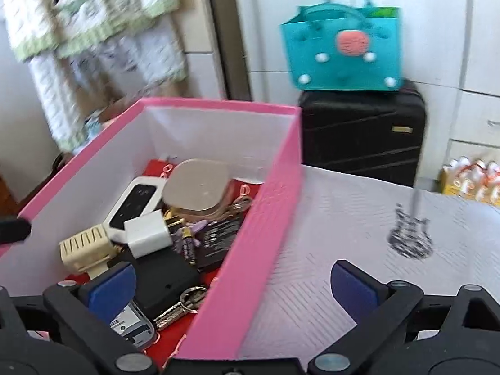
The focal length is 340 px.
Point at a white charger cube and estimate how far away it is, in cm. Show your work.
Position in the image: (147, 232)
Edge pixels: (126, 241), (167, 227)
Apparent size = √((167 − 126)² + (241 − 227)²) = 43 px
Actual size ≈ 4.1 cm
Depth = focal length × actual size ÷ apparent size = 340 × 4.1 ÷ 43 = 32.4 cm
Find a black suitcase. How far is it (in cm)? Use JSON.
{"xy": [357, 133], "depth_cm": 82.8}
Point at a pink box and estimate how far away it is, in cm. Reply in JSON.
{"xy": [254, 137], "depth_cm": 36.5}
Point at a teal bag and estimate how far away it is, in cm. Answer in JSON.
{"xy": [337, 46], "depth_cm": 71.4}
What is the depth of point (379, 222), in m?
0.333
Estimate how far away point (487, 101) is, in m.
0.800
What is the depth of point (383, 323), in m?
0.068
